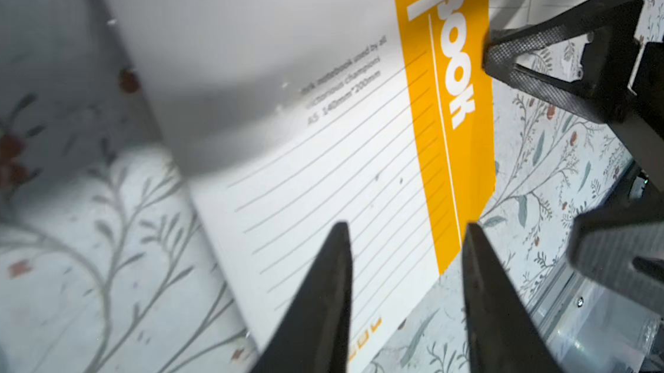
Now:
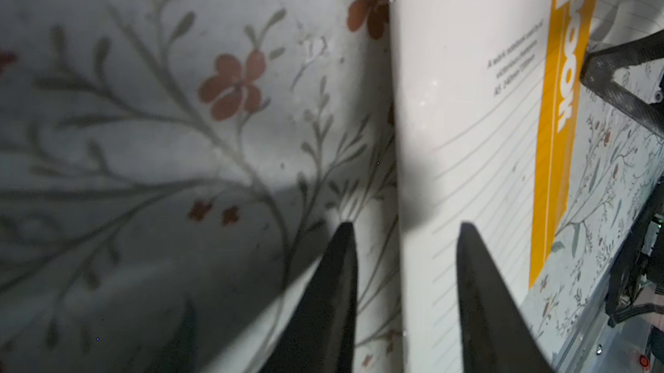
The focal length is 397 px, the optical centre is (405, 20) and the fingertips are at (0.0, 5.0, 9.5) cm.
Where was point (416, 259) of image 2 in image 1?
[239, 277]
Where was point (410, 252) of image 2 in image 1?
[230, 271]
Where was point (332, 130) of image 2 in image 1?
[129, 179]
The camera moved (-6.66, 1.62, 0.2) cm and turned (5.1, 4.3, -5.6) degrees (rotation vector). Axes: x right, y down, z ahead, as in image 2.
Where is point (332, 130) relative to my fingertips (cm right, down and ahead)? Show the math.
In image 1: (129, 179)
Lens distortion: small
Without the rotation = (129, 179) rotated by (-5.1, -4.3, 5.6) degrees = (52, 200)
Parallax in x = 52 - 332 = -280 px
Pixels from centre = 52 - 405 = -353 px
Depth = (focal length · move right - pixels from centre · move ahead) / parallax = (397 · (-6.66) - (-353) · 0.2) / (-280) = (-2644.02 - (-70.6)) / (-280) = -2573.42 / (-280) = 9.2 cm
Right of the camera = (x - centre x) · depth / focal length = (332 - 405) · 9.2 / 397 = -1.7 cm
Down from the camera = (y - centre y) · depth / focal length = (130 - 20) · 9.2 / 397 = 2.5 cm
From the fingertips = (right, down, depth) - fingertips = (-1.7, 2.5, 9.2) - (0.0, 5.0, 9.5) = (-1.7, -2.5, -0.3) cm
Between the fingers? no
